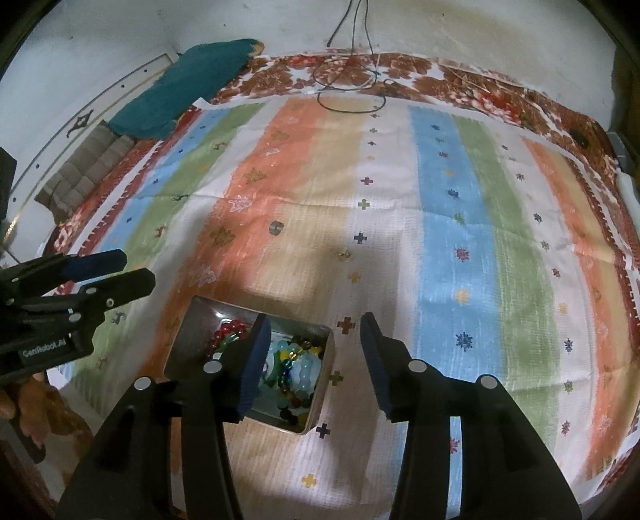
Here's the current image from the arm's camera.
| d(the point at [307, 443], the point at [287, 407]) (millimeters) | 42 |
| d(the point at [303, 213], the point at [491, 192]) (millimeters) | 320 |
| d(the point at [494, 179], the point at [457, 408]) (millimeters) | 451 |
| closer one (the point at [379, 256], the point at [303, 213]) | point at [379, 256] |
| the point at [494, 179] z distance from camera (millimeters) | 351 |
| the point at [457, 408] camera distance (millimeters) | 57 |
